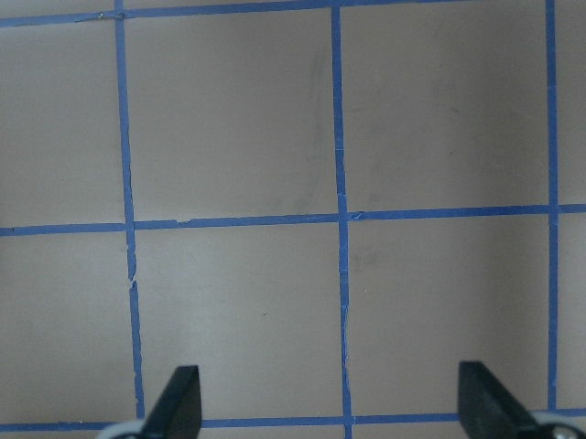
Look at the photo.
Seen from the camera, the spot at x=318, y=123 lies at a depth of 19 inches.
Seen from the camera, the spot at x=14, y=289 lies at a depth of 19 inches.
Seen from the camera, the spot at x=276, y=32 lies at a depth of 19 inches.
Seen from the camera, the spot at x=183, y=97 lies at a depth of 19 inches.
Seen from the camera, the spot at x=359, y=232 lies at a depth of 19 inches.
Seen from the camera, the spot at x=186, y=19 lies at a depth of 19 inches.
